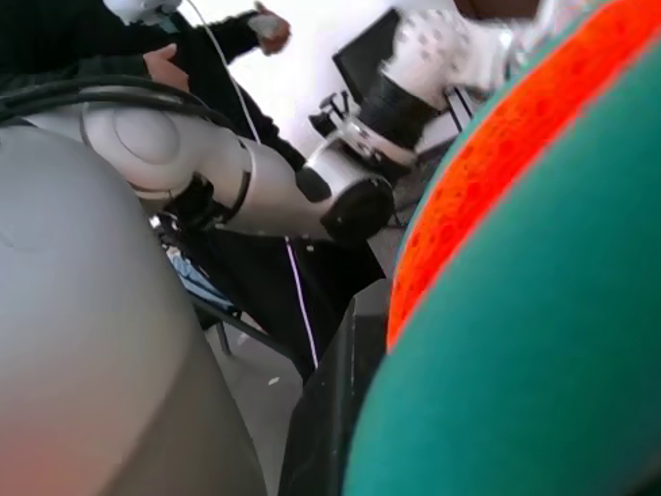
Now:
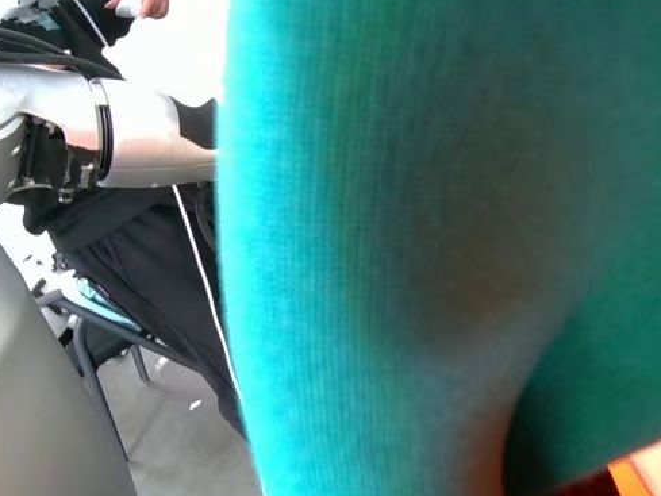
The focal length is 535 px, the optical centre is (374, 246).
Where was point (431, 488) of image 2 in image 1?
out of view
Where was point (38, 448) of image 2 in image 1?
[210, 449]
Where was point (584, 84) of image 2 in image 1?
out of view
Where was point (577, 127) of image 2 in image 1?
out of view
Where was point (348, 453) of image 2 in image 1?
out of view
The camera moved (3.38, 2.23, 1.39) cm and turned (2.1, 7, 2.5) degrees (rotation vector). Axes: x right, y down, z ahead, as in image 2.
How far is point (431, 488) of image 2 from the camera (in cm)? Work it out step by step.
In image 1: out of view, so can't triangulate
Depth: about 5.5 cm
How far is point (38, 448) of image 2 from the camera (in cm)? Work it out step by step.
In image 1: (210, 449)
Lens distortion: small
With the camera's turn undone = (210, 449) rotated by (-2.1, -7, -2.5) degrees = (142, 491)
Parallax in x = 142 - 38 = 104 px
Pixels from centre = 142 - 374 = -232 px
Depth = (focal length * move right - pixels from centre * move ahead) / parallax = (535 * 3.38 - (-232) * 1.39) / 104 = (1808.3 - (-322.48)) / 104 = 2130.78 / 104 = 20.5 cm
